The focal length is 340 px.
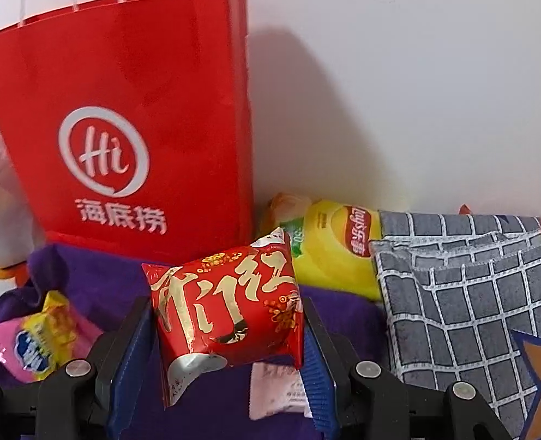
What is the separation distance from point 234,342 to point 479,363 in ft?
0.89

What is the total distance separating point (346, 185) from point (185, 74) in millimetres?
246

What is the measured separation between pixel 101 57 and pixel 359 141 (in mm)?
267

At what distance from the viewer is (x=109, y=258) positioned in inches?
12.17

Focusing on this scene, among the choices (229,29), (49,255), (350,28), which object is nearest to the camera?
(229,29)

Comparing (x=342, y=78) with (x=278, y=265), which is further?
(x=342, y=78)

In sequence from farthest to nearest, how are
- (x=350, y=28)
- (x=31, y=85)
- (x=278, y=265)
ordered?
(x=350, y=28) → (x=31, y=85) → (x=278, y=265)

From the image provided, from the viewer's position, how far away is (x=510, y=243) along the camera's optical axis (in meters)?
0.30

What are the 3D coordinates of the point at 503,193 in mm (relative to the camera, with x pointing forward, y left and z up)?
(377, -319, 34)

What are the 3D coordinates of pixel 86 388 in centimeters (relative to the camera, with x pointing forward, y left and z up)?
(6.5, 4.3, -4.2)

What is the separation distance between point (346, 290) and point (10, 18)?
477 millimetres

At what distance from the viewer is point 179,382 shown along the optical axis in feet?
0.32

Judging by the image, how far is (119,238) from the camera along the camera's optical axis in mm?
299

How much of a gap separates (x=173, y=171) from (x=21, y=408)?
0.20 meters

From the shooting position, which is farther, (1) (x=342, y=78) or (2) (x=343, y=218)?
(2) (x=343, y=218)

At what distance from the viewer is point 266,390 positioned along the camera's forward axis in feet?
0.80

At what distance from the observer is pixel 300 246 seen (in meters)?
0.32

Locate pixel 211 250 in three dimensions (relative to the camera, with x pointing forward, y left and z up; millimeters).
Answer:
(291, 52, -27)

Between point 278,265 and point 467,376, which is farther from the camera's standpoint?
point 467,376

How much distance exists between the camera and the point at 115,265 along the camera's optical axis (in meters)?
0.31

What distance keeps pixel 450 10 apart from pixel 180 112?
27.9 cm

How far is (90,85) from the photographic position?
0.647ft

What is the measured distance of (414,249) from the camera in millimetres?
313
